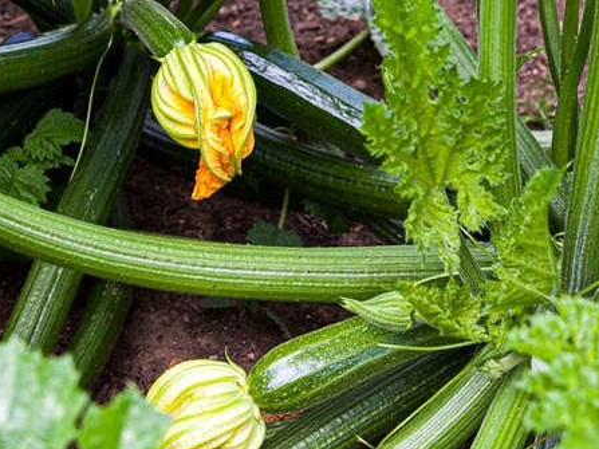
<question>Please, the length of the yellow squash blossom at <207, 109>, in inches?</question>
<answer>Approximately 4 inches.</answer>
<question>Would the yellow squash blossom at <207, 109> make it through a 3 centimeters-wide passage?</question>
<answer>no</answer>
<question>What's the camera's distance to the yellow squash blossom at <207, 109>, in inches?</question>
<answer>It's 42 inches away.</answer>
